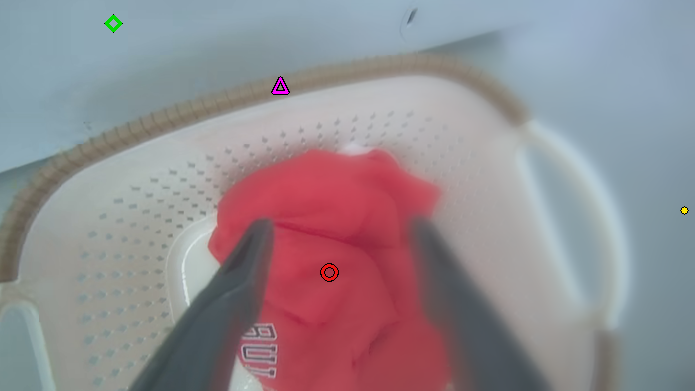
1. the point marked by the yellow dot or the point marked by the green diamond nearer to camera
the point marked by the green diamond
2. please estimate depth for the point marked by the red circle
21.6 cm
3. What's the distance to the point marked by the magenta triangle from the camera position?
19.1 cm
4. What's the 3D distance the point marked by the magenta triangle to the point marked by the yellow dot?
41.9 cm
